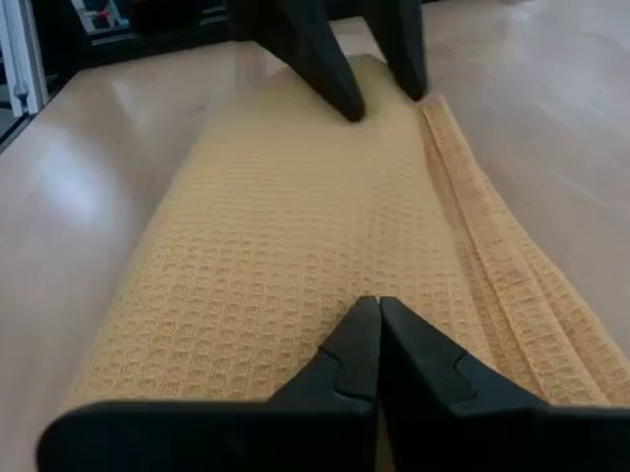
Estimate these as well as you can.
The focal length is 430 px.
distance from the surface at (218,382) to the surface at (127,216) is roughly twelve centimetres
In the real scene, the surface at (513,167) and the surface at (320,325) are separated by twelve centimetres, point to point.
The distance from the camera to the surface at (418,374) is seven centimetres.
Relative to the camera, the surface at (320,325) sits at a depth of eleven centimetres.
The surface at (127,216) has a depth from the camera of twenty centimetres.
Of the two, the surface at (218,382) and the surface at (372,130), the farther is the surface at (372,130).
